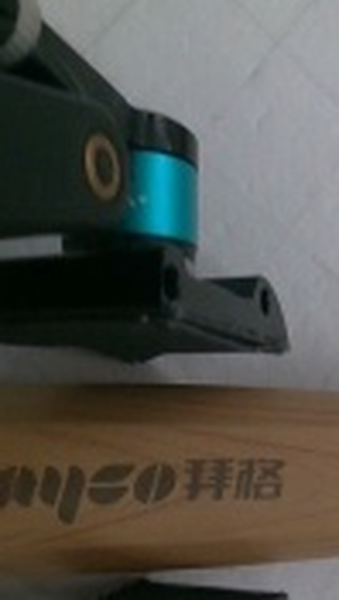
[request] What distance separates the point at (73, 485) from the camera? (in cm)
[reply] 8.5 cm.
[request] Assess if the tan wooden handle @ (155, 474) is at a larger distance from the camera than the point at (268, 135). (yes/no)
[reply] No.
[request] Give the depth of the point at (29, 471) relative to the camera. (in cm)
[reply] 8.5 cm.
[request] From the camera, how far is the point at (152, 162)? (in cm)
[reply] 7.6 cm.
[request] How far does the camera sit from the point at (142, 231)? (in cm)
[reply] 7.5 cm.
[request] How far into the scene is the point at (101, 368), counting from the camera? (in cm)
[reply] 9.6 cm.
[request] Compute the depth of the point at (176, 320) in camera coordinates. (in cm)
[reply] 7.1 cm.
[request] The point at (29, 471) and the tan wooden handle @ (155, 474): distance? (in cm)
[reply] 1.4 cm.
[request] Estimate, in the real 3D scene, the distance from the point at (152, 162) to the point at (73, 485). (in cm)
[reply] 3.7 cm.
